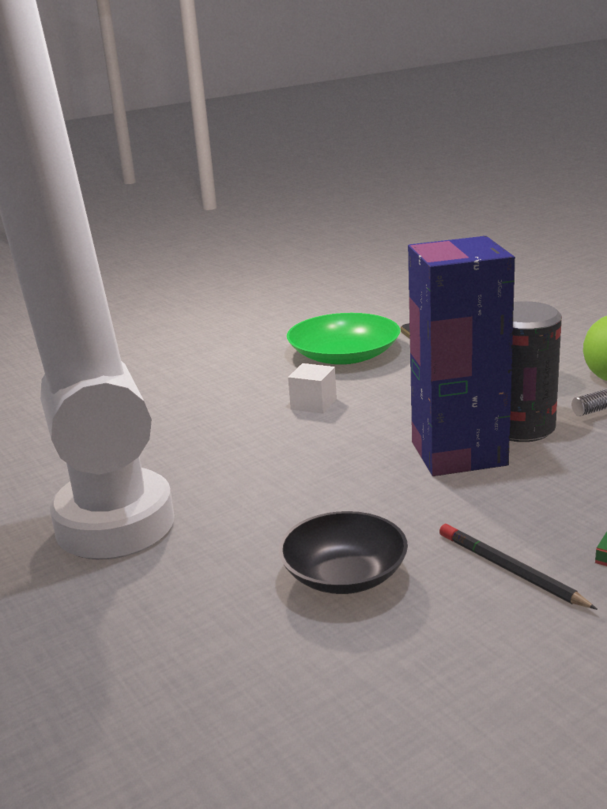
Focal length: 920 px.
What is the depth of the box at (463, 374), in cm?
82.5
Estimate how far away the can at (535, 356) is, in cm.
87.3
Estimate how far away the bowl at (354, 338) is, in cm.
109.7
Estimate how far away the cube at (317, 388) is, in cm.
103.7
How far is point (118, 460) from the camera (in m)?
0.726
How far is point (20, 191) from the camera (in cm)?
64.0
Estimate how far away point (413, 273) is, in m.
0.808
